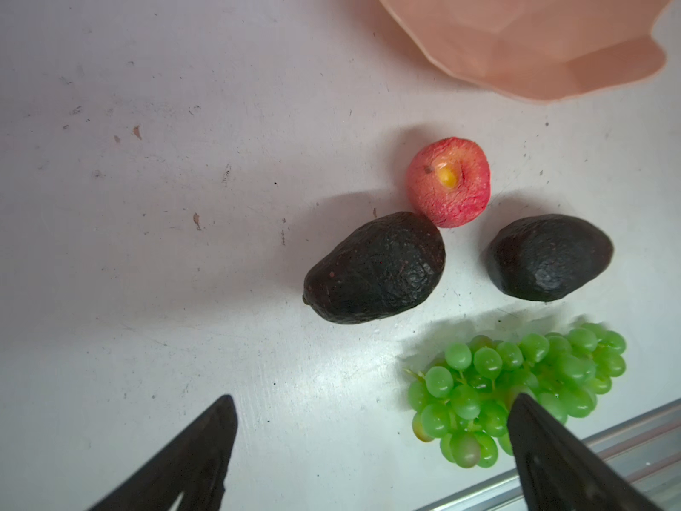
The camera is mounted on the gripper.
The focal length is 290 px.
For the red apple versus the fruit bowl seen at 539,50 in the camera frame, the vertical direction is down.
To line up with the fruit bowl seen at 539,50, the gripper should sidestep right.
Since the dark avocado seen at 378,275 won't move, the fruit bowl seen at 539,50 must go to the left in the image to meet it.
